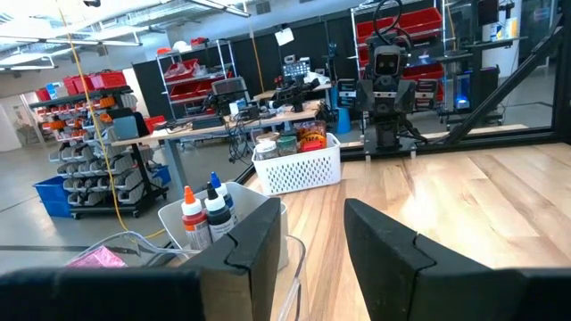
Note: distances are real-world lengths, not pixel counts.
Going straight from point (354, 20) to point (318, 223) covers 4.43 m.
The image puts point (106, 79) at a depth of 2.55 m.
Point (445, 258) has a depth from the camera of 0.06 m.
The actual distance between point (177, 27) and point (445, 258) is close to 5.72 m.
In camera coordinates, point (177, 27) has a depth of 4.91 m.
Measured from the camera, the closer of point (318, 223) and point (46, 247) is point (318, 223).
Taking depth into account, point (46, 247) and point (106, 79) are 1.59 m apart.
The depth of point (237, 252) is 0.07 m.
